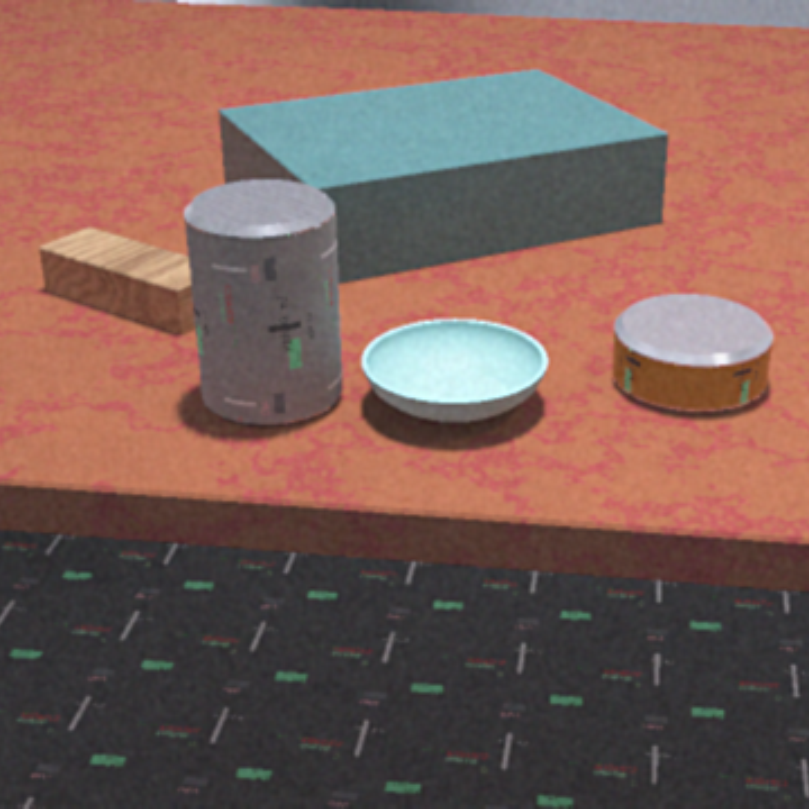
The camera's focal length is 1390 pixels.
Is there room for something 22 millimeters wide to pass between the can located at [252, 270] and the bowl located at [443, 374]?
no

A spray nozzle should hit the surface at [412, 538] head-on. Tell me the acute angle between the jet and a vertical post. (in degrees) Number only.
90

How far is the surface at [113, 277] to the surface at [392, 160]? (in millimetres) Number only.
190

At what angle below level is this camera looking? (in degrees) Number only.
28

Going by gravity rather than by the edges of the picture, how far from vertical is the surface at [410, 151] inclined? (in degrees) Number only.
90

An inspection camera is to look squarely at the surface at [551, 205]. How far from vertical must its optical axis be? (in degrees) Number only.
90

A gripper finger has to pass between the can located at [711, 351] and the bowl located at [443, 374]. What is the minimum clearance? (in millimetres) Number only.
41

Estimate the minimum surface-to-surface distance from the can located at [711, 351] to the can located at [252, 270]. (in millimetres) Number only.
147

